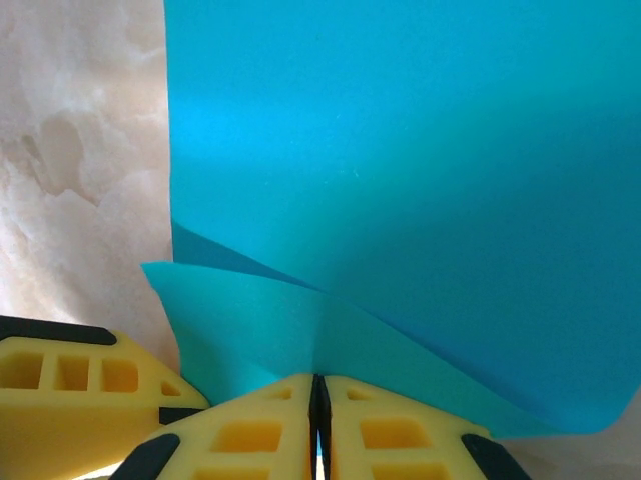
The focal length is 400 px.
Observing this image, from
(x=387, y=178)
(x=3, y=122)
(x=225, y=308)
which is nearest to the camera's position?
(x=387, y=178)

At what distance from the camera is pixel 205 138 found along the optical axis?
0.298 feet

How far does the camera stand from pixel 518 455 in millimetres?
71

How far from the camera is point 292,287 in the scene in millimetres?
89

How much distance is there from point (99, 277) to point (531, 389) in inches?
5.31

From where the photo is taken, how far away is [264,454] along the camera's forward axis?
0.193 feet

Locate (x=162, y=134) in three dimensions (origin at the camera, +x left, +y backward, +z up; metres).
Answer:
(0.040, -0.099, 0.028)

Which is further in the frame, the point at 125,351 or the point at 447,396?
the point at 125,351

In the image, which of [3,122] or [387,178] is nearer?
[387,178]

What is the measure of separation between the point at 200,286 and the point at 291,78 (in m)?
0.060

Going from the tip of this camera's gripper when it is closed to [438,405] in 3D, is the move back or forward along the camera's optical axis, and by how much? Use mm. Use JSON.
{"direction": "back", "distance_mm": 17}

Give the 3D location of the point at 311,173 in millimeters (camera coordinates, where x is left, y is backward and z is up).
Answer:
(2, -78, 14)

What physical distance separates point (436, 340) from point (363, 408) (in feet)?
0.060

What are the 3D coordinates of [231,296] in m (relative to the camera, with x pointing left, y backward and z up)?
(0.023, -0.101, -0.013)

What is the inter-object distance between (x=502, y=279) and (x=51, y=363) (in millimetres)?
109

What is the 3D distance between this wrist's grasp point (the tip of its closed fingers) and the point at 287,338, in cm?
1.5

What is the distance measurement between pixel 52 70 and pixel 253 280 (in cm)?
9.2

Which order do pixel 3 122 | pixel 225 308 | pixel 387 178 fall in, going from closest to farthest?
pixel 387 178 → pixel 225 308 → pixel 3 122

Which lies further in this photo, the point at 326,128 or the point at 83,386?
the point at 83,386

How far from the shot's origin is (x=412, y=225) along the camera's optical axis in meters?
0.069

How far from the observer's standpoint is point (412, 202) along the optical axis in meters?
0.068

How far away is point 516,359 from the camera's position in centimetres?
6.6

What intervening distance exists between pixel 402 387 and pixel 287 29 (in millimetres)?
73

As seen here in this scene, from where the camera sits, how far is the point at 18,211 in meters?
0.160

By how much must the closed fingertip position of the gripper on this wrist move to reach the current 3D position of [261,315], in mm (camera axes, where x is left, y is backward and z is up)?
(15, -3, 18)

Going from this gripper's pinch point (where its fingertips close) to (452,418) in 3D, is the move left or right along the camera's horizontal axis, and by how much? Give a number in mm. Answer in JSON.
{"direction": "right", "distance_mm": 22}

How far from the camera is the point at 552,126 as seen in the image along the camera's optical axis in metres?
0.054
